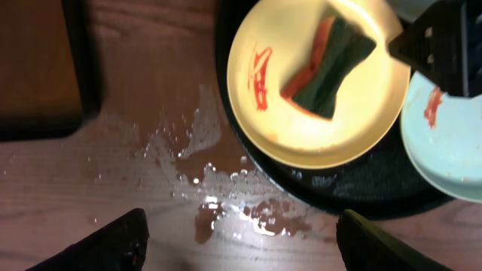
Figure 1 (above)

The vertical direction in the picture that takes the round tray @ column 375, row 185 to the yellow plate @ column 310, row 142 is up.
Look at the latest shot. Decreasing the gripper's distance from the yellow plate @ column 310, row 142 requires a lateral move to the right.
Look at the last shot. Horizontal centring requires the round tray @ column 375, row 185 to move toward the left.
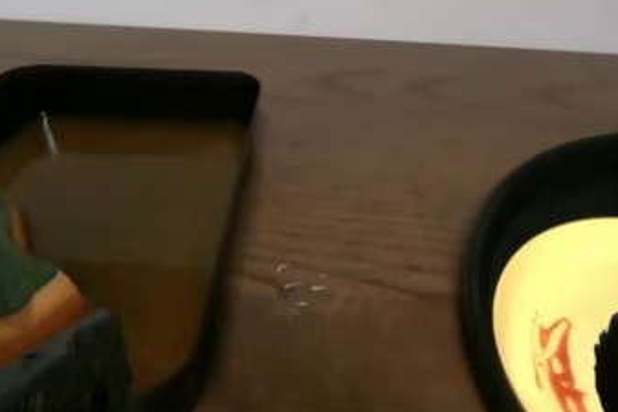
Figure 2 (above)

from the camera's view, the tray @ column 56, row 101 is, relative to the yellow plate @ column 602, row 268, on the left.
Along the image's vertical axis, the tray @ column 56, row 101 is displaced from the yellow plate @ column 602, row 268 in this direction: up.
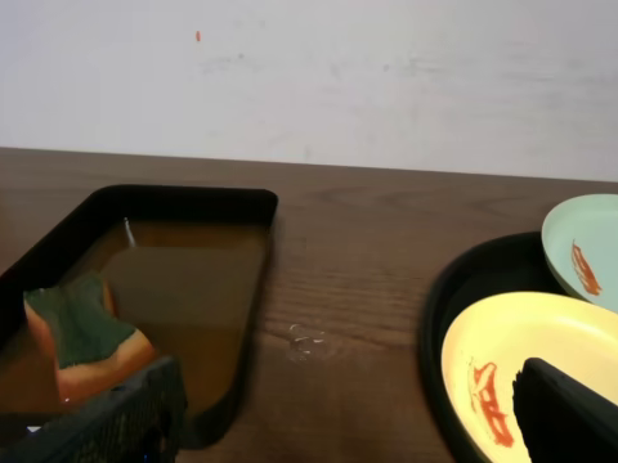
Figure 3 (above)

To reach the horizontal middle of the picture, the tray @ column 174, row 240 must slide right.
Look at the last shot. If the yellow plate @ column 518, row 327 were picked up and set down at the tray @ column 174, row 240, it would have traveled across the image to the left.
